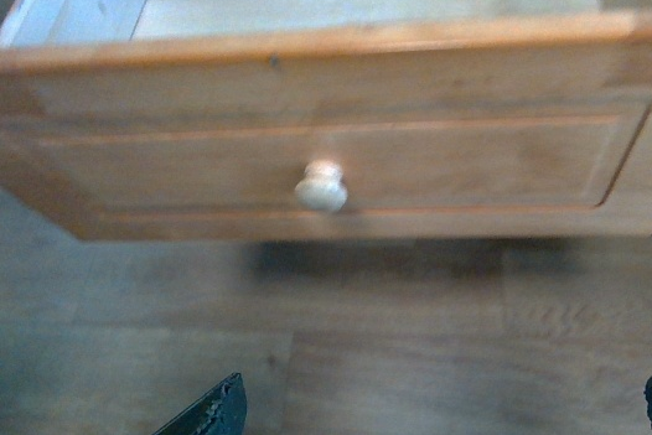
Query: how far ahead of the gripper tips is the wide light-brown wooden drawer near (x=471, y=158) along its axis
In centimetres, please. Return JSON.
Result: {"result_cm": 15.6}
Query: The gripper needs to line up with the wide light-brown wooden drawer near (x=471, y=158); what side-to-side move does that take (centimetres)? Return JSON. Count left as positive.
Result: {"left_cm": -2.7}
